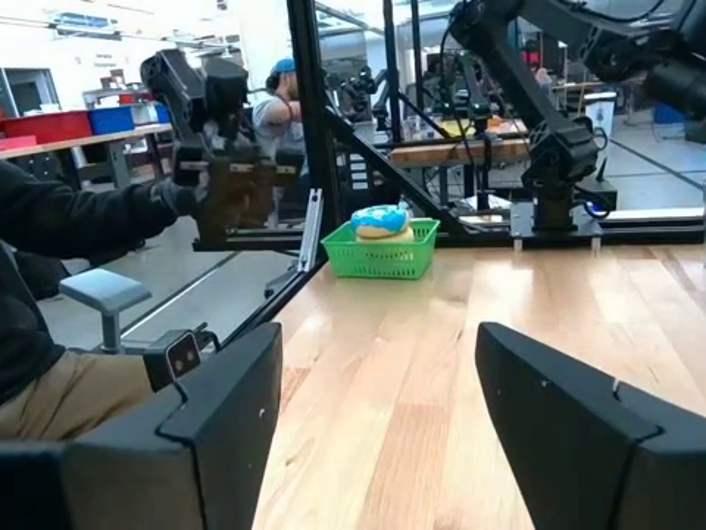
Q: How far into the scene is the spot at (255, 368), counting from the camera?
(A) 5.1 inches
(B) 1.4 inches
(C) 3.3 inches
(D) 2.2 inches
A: C
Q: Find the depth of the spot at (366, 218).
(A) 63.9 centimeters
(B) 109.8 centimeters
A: A
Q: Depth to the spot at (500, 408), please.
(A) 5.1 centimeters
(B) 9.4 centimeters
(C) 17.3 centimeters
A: B
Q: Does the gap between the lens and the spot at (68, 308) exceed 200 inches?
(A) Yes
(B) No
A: B
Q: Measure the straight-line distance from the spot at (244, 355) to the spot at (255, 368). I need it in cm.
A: 0.5 centimeters
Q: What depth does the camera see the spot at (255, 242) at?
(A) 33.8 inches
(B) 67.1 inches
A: A
